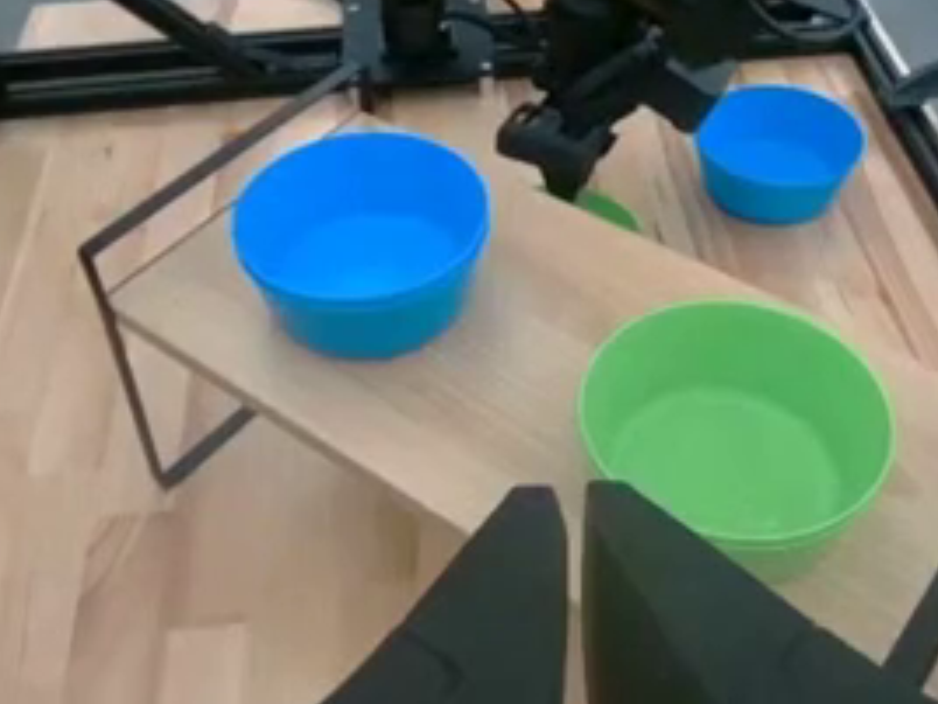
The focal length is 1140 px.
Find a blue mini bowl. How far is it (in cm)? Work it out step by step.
Pixel: (782, 134)
Opposite edges: (701, 155), (859, 155)
Size in the image = 859 - 701 = 158 px
Physical size ≈ 10.9 cm
Distance = focal length × physical size / size in the image = 1140 × 10.9 / 158 = 78.6 cm
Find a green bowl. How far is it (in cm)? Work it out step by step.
Pixel: (736, 418)
Opposite edges: (610, 338), (872, 499)
Size in the image = √((872 - 610)² + (499 - 338)²) = 308 px
Physical size ≈ 11.8 cm
Distance = focal length × physical size / size in the image = 1140 × 11.8 / 308 = 43.7 cm
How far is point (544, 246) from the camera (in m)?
0.588
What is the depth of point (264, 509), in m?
0.654
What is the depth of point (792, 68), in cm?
93.8
